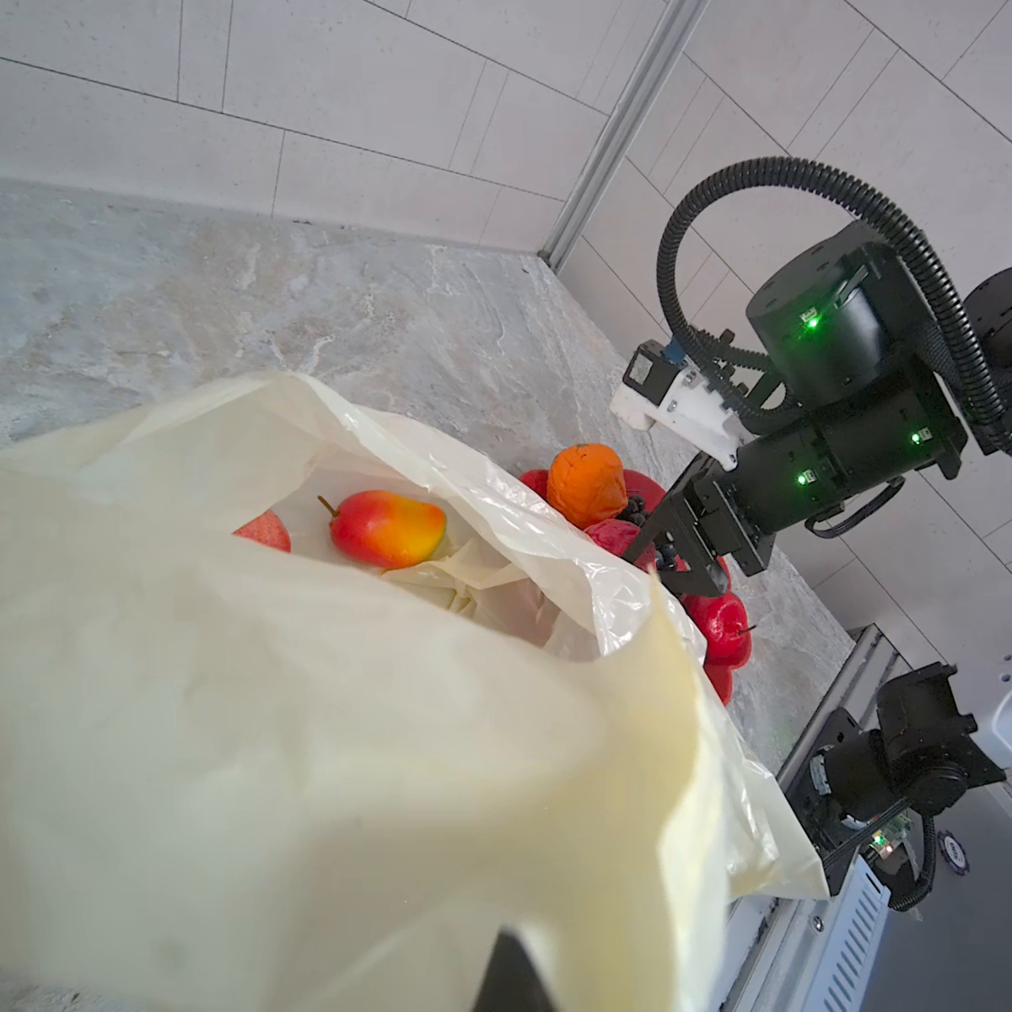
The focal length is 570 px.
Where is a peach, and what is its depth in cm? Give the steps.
Location: (385, 529)
Edge pixels: (335, 516), (439, 546)
Apparent size = √((439 - 335)² + (546 - 516)²) = 108 px
Actual size ≈ 7.4 cm
Distance = focal length · actual size / apparent size = 570 · 7.4 / 108 = 39.1 cm
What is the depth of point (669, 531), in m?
0.381
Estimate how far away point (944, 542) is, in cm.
71.1
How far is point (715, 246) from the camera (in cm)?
81.7
